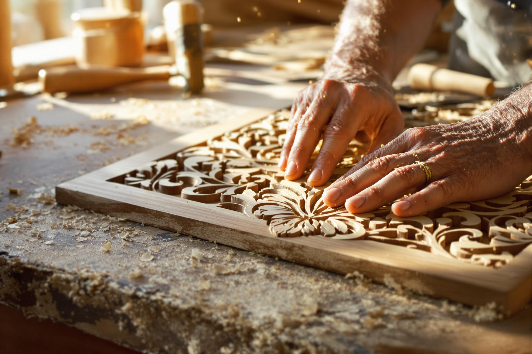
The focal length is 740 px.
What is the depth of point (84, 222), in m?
0.831
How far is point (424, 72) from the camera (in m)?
1.230
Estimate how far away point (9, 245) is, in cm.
78.8
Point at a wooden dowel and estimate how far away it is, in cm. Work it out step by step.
Location: (448, 80)
Edge pixels: (408, 74), (494, 88)
Size in pixels = √((494 - 408)² + (88 - 74)²) = 87 px
True size ≈ 14.2 cm
Depth = focal length × true size / size in pixels = 740 × 14.2 / 87 = 120.8 cm
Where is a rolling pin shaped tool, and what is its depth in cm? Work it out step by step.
Location: (97, 78)
Edge pixels: (40, 81), (176, 72)
Size in pixels = √((176 - 40)² + (81 - 72)²) = 136 px
True size ≈ 22.9 cm
Depth = focal length × true size / size in pixels = 740 × 22.9 / 136 = 124.6 cm
